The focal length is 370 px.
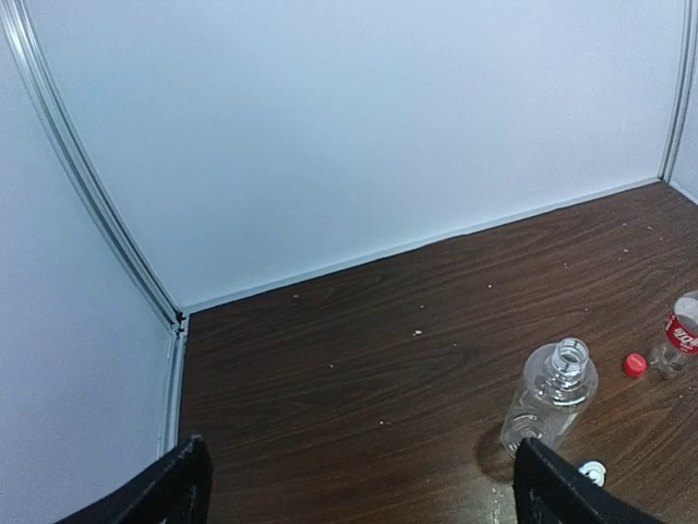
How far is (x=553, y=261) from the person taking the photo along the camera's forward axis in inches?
21.63

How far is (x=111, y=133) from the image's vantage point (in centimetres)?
42.2

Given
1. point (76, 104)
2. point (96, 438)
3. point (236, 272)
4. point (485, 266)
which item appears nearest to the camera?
point (96, 438)

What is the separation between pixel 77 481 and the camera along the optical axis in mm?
267

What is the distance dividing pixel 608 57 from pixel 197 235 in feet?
2.641

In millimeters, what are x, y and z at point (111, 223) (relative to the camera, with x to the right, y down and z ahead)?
(-388, -78, 484)

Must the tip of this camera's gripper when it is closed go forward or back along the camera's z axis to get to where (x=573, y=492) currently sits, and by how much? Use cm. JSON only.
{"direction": "back", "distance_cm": 3.2}

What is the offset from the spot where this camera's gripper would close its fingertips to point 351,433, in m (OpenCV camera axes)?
(-0.009, 0.136, 0.310)

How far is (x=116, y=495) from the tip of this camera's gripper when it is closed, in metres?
0.065

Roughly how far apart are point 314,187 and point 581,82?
52.0 centimetres

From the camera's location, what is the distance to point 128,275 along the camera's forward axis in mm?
530

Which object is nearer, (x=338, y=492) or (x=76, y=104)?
(x=338, y=492)

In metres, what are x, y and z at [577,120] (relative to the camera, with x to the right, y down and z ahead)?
(0.413, -0.287, 0.568)

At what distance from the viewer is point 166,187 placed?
19.50 inches

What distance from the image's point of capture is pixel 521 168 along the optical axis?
0.611 m

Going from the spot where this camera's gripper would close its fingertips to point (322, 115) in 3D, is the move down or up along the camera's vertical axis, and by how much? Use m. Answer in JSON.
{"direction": "up", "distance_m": 0.277}

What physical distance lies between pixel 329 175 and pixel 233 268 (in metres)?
0.230

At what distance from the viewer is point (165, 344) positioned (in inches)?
23.07

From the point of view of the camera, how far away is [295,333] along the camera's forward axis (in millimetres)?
536

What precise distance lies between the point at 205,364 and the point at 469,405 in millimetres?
384

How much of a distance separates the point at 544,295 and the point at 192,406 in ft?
1.771

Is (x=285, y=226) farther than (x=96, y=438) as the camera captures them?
Yes

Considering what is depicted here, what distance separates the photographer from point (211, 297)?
0.635 metres

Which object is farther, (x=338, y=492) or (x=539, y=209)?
(x=539, y=209)

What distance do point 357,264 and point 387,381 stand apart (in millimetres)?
238

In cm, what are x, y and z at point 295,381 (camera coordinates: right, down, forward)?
(-8.5, 14.5, 47.1)

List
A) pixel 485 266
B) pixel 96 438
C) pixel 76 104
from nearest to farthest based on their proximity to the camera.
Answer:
pixel 96 438 < pixel 76 104 < pixel 485 266
